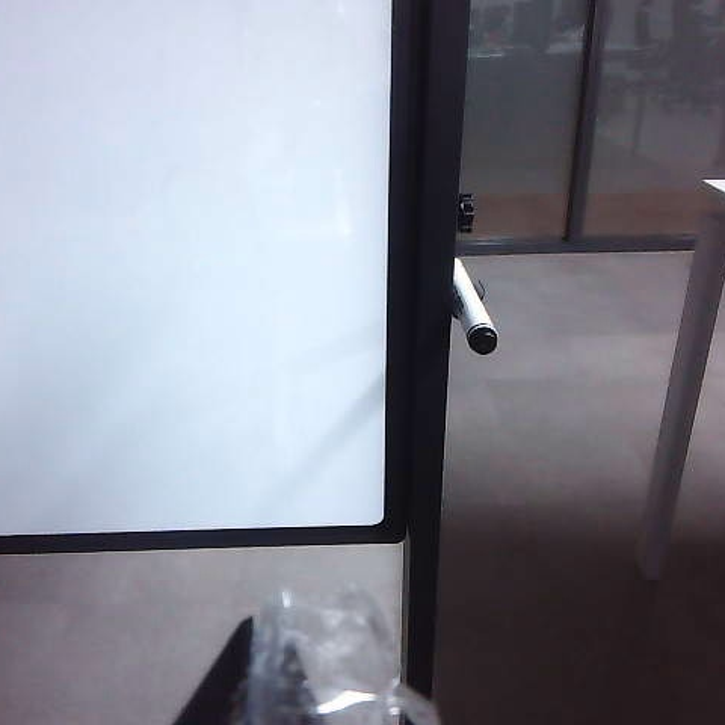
Which way, and how far, should the hand shift sideways to be centered on the post at [425, 302]?
Answer:
right 5.9cm
Along the tool's pointing axis, how far past the tip is the post at [425, 302]?
Answer:
30.2cm
